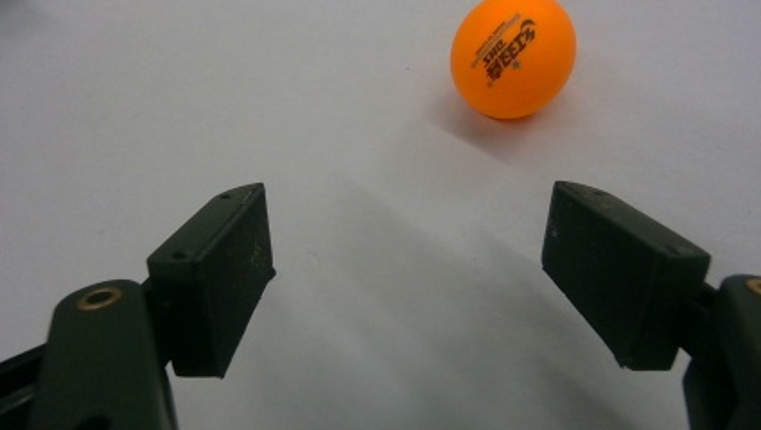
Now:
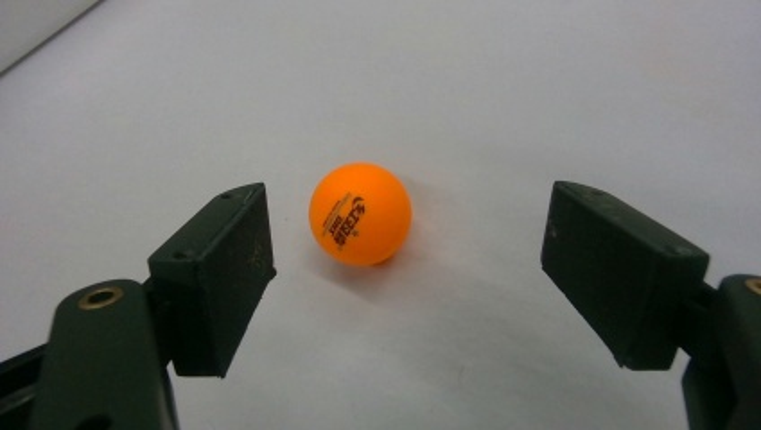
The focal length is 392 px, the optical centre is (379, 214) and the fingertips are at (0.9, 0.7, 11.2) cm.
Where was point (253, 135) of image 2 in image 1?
out of view
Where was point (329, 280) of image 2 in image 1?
[454, 135]
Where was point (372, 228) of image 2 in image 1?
[533, 64]
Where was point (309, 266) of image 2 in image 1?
[432, 118]
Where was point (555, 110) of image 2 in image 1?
out of view
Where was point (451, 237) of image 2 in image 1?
[605, 106]
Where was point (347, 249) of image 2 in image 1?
[497, 87]
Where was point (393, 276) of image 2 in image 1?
[531, 139]
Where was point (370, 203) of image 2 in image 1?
[540, 31]
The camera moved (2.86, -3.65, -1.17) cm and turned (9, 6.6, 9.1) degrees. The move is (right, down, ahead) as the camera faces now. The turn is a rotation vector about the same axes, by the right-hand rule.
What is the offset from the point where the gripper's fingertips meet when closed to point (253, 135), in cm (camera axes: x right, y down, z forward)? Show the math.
Match in image 1: out of view, so can't triangulate
Depth by eye ≈ 22.0 cm
Right of the camera = (x - centre x) × depth / focal length = (253 - 379) × 22.0 / 392 = -7.1 cm
Down from the camera = (y - centre y) × depth / focal length = (135 - 214) × 22.0 / 392 = -4.4 cm
Offset = (right, down, depth) - fingertips = (-7.1, -4.4, 22.0) - (0.9, 0.7, 11.2) = (-8.0, -5.1, 10.8) cm
Between the fingers? no
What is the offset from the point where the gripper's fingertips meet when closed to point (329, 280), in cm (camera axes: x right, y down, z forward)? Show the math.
Match in image 1: (454, 135)
Lens distortion: small
Without the rotation = (454, 135) rotated by (-9, -6.6, -9.1) degrees = (399, 191)
Disparity in y = 191 - 280 = -89 px
Pixels from centre = 191 - 214 = -23 px
Depth = (focal length × move down - pixels from centre × move ahead) / disparity = (392 × (-3.65) - (-23) × (-1.17)) / (-89) = (-1430.8 - 26.91) / (-89) = -1457.71 / (-89) = 16.4 cm
Right of the camera = (x - centre x) × depth / focal length = (329 - 379) × 16.4 / 392 = -2.1 cm
Down from the camera = (y - centre y) × depth / focal length = (280 - 214) × 16.4 / 392 = 2.8 cm
Offset = (right, down, depth) - fingertips = (-2.1, 2.8, 16.4) - (0.9, 0.7, 11.2) = (-3.0, 2.1, 5.2) cm
Between the fingers? no
